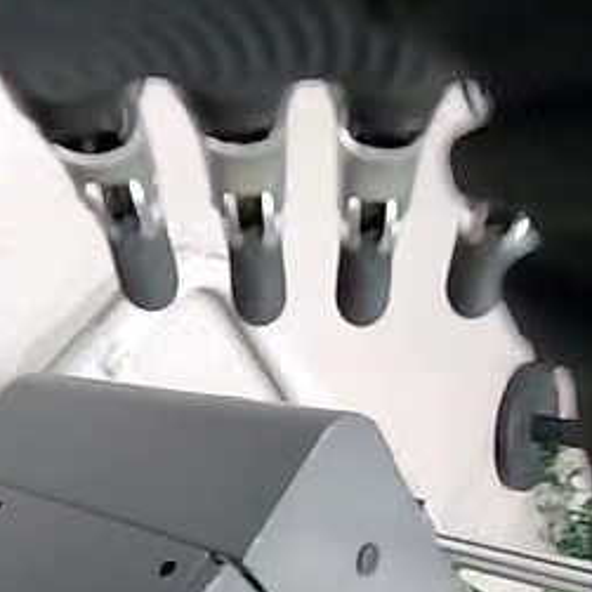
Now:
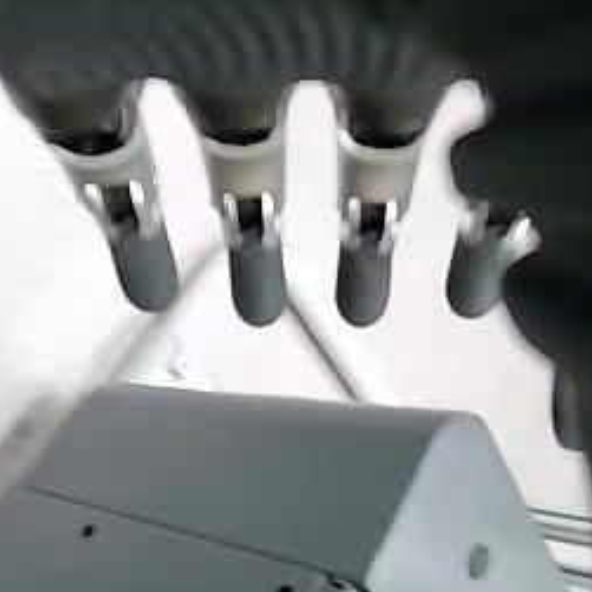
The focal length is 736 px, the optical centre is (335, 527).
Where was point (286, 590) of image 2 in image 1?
[170, 565]
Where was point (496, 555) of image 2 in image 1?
[386, 555]
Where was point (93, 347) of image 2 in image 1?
[29, 341]
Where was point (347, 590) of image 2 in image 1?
[227, 567]
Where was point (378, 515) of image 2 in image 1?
[264, 501]
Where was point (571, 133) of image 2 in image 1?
on the gripper
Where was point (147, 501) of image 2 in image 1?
[56, 480]
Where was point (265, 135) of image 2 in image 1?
on the gripper
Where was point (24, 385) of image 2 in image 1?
out of view
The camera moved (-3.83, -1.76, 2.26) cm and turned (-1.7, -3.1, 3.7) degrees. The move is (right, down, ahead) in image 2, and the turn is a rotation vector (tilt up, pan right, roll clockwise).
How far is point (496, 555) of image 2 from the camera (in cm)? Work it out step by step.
Match in image 1: (386, 555)
Lens distortion: small
Without the rotation = (386, 555) rotated by (1.7, 3.1, -3.7) degrees = (427, 529)
Shift in x = 427 - 496 = -69 px
Pixels from centre = 427 - 335 = 92 px
Depth = (focal length * move right - pixels from centre * move ahead) / shift = (736 * (-3.83) - 92 * 2.26) / (-69) = (-2818.88 - 207.92) / (-69) = -3026.8 / (-69) = 43.9 cm
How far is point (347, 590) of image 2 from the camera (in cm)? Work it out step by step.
Match in image 1: (227, 567)
Lens distortion: small
Without the rotation = (227, 567) rotated by (1.7, 3.1, -3.7) degrees = (270, 551)
Shift in x = 270 - 347 = -77 px
Pixels from centre = 270 - 335 = -65 px
Depth = (focal length * move right - pixels from centre * move ahead) / shift = (736 * (-3.83) - (-65) * 2.26) / (-77) = (-2818.88 - (-146.9)) / (-77) = -2671.98 / (-77) = 34.7 cm
